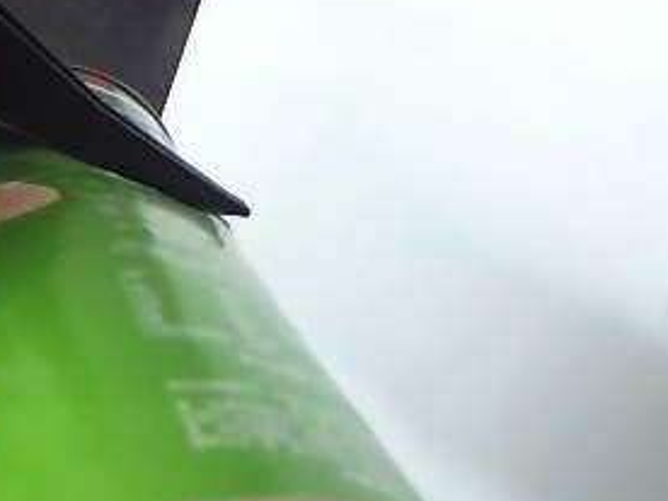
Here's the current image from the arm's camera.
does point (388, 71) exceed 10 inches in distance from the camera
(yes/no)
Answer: Yes.
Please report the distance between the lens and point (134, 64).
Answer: 2.017 meters.
